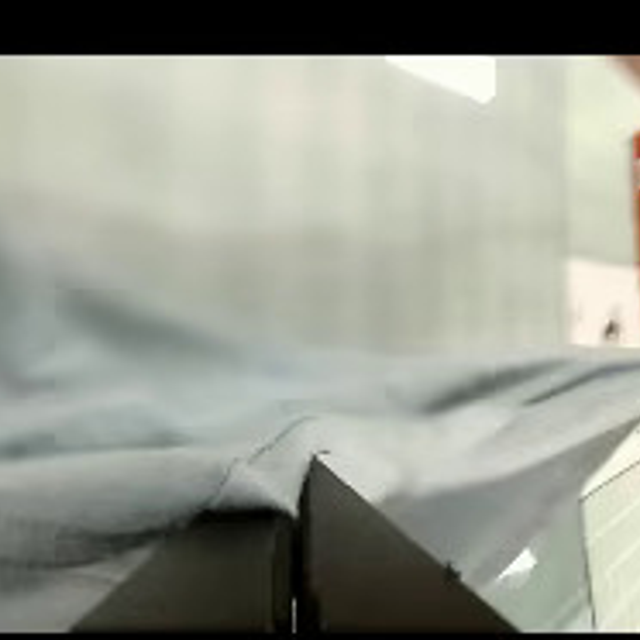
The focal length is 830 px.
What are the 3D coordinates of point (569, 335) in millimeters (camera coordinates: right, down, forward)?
(266, 17, 887)

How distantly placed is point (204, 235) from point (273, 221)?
6.0 cm

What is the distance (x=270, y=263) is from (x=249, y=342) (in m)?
0.050

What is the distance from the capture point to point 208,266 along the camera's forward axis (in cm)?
43.0

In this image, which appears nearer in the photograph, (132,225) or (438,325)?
(132,225)

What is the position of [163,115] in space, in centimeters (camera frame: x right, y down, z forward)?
(-7.6, -9.9, 40.3)

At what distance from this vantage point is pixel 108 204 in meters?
0.375

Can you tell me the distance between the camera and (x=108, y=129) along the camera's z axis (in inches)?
14.76

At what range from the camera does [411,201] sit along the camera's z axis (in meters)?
0.611

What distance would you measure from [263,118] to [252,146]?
1.9 cm

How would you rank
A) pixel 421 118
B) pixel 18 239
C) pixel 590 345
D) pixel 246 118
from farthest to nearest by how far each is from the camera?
1. pixel 590 345
2. pixel 421 118
3. pixel 246 118
4. pixel 18 239

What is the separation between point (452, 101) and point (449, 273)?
0.139m

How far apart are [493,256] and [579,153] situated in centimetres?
29.4

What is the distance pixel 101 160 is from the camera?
1.219ft

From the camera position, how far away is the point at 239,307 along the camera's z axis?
1.474 feet

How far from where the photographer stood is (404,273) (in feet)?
1.985

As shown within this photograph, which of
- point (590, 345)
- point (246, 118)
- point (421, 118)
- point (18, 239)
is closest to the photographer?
point (18, 239)

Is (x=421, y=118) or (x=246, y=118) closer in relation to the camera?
(x=246, y=118)

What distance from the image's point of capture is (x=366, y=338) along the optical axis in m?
0.558

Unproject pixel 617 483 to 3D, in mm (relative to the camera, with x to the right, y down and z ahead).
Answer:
(362, 199, 1003)

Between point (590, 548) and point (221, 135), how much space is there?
679 mm

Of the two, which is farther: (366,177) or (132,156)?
(366,177)

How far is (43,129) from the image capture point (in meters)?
0.347
